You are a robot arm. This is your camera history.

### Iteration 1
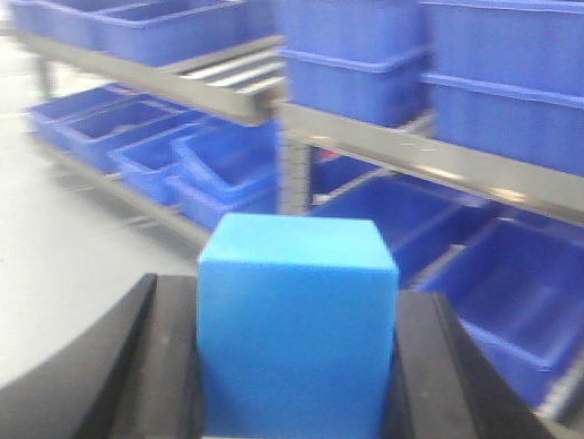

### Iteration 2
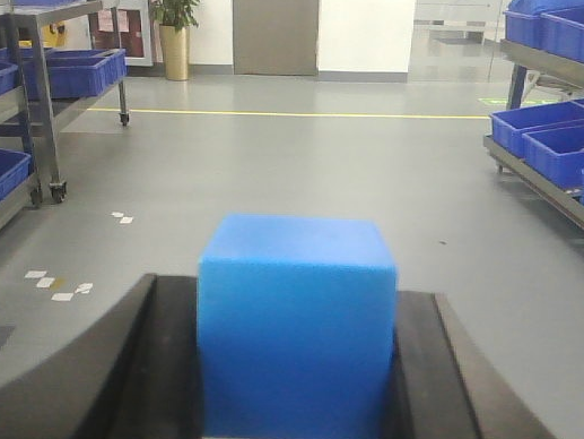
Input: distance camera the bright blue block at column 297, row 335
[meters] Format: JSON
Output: {"estimate_m": 0.09}
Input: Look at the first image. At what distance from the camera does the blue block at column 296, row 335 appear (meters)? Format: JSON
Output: {"estimate_m": 0.10}
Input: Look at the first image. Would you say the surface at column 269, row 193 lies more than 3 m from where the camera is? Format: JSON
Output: {"estimate": false}
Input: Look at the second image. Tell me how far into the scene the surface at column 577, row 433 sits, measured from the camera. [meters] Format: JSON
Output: {"estimate_m": 1.44}
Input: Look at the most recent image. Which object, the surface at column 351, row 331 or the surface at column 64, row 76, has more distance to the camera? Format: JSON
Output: {"estimate": "surface at column 64, row 76"}
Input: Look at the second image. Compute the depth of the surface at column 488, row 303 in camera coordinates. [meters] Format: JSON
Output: {"estimate_m": 1.97}
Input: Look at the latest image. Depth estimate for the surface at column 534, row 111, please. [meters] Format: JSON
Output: {"estimate_m": 2.90}
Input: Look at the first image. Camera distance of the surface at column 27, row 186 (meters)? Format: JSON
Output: {"estimate_m": 2.90}
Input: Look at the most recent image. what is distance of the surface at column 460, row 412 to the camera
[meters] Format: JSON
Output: {"estimate_m": 0.08}
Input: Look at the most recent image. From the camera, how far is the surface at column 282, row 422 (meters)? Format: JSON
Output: {"estimate_m": 0.10}
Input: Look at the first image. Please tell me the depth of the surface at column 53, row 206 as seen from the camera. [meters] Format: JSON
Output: {"estimate_m": 2.69}
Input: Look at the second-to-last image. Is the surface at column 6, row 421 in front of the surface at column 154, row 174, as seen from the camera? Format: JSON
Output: {"estimate": true}
